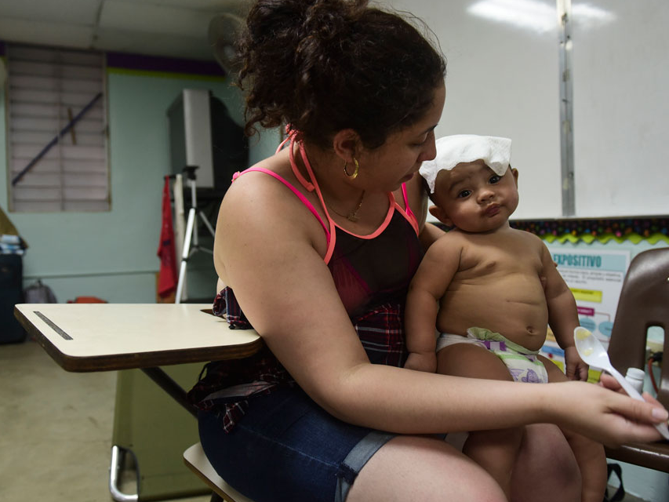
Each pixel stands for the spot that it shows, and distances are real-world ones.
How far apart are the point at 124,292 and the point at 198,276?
0.76 m

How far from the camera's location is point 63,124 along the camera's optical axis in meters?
4.98

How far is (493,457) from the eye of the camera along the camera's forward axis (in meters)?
0.77

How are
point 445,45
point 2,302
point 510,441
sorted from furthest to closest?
point 2,302 > point 445,45 > point 510,441

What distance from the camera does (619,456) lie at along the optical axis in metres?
1.07

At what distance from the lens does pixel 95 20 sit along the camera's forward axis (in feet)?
14.1

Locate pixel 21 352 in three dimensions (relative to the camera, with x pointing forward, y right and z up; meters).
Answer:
(4.05, -2.51, -0.81)

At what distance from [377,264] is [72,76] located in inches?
204

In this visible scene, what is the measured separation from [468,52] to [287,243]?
1741mm

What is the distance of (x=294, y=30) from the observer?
0.81m

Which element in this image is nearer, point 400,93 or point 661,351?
point 400,93

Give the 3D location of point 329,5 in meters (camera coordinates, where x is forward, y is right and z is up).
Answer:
(0.81, -0.01, 0.39)

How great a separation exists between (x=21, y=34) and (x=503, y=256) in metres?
5.13

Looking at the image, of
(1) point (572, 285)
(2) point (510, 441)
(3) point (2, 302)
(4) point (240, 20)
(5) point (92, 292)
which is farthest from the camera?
(5) point (92, 292)

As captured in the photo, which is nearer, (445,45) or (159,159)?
(445,45)

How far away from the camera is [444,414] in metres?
0.67

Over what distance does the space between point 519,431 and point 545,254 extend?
46 cm

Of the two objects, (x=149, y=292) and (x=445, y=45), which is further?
(x=149, y=292)

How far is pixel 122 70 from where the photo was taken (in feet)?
16.9

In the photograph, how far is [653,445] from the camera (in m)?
1.03

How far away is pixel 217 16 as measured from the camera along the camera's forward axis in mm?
3911

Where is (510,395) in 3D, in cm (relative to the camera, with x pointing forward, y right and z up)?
(65, 22, -18)

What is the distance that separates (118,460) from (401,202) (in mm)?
1619
